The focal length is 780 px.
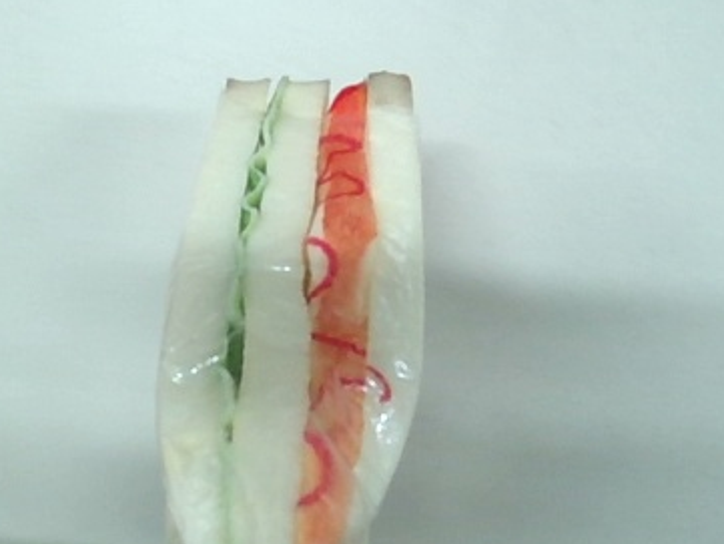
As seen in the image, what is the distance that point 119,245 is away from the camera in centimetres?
27.2

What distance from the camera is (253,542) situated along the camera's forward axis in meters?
0.12

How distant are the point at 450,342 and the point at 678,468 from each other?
0.336 ft

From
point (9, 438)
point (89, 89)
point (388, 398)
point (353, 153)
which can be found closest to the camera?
point (388, 398)

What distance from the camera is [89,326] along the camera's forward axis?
27.7cm

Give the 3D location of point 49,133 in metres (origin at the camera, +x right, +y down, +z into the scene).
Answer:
(-0.107, -0.047, 0.263)

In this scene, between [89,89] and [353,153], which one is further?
[89,89]

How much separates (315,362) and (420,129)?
15.0 cm

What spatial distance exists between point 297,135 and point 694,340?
188 millimetres

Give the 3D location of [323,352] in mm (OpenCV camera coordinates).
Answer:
(-7, 14, 137)

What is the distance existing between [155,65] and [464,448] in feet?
0.58

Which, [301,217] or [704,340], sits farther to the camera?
[704,340]

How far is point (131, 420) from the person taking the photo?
28.5cm

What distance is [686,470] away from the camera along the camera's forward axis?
298 millimetres

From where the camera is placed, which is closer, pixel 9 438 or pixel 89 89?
pixel 89 89

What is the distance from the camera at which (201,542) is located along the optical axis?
125mm

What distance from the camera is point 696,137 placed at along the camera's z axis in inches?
10.73

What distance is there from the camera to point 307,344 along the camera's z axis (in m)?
0.14

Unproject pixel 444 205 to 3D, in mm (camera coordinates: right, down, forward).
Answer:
(28, -23, 274)

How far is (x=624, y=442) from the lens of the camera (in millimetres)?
294

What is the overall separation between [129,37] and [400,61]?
0.09 meters

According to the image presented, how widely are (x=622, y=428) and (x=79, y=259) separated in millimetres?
209

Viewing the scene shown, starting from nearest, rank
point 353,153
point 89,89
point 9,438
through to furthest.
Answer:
point 353,153
point 89,89
point 9,438
